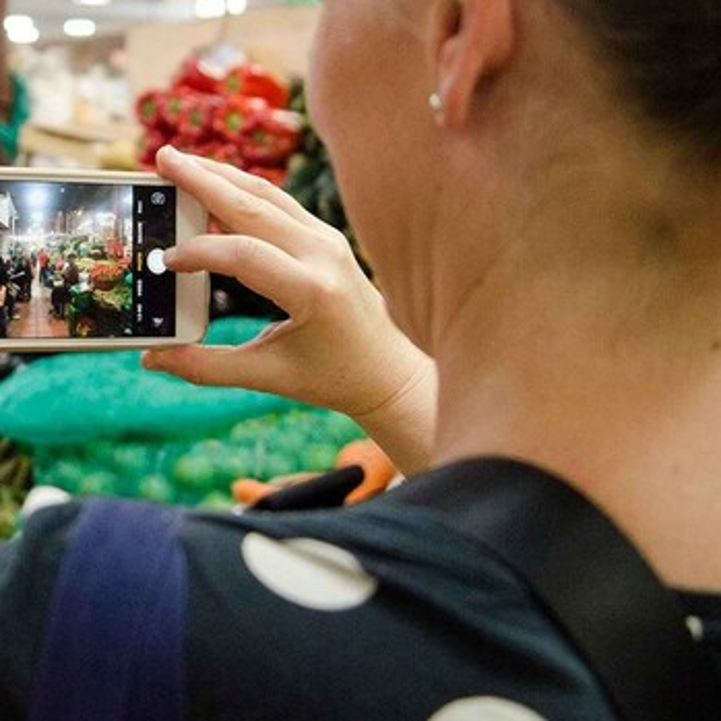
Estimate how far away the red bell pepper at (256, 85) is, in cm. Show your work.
Edge pixels: (225, 72), (290, 95)
True size ≈ 14.0 cm
Apparent size = √((290 − 225)² + (95 − 72)²) = 69 px
Focal length ≈ 1780 px
Depth = focal length × true size ÷ apparent size = 1780 × 14.0 ÷ 69 = 361.2 cm
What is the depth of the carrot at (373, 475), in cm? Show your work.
Edge pixels: (345, 500), (399, 473)
True size ≈ 9.2 cm
Apparent size = √((399 − 345)² + (500 − 473)²) = 60 px
Depth = focal length × true size ÷ apparent size = 1780 × 9.2 ÷ 60 = 272.9 cm
